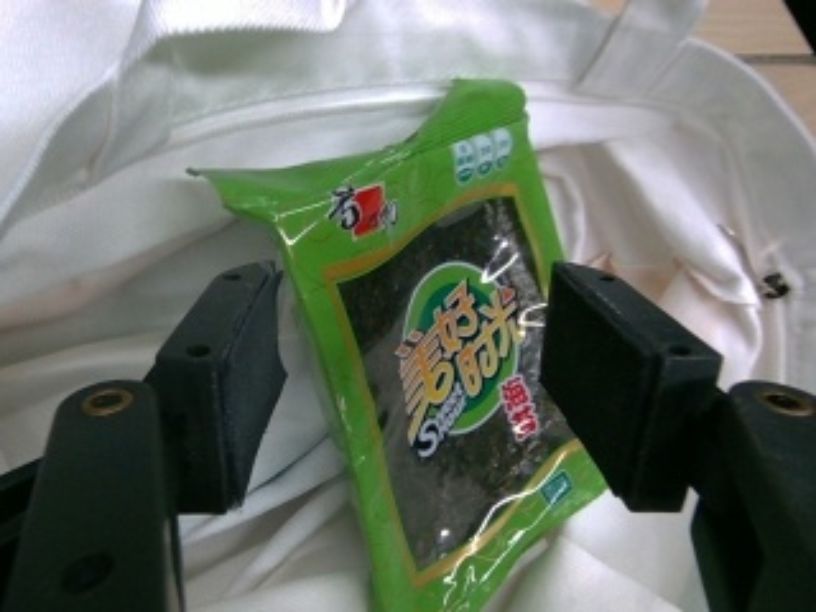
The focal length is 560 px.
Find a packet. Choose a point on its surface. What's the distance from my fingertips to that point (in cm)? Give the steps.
Where the fingertips would meet: at (426, 315), depth: about 11.2 cm
Packet: at (411, 223), depth: about 14.8 cm
Ahead = object depth - fingertip depth = 14.8 - 11.2 = 3.6 cm
Right of the fingertips: about -0.1 cm
Down from the fingertips: about -2.4 cm
Distance = sqrt(ahead^2 + right^2 + down^2) = sqrt(3.6^2 + (-0.1)^2 + (-2.4)^2) = 4.3 cm
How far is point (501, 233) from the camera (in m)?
0.175
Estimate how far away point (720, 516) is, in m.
0.073
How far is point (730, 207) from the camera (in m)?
0.212
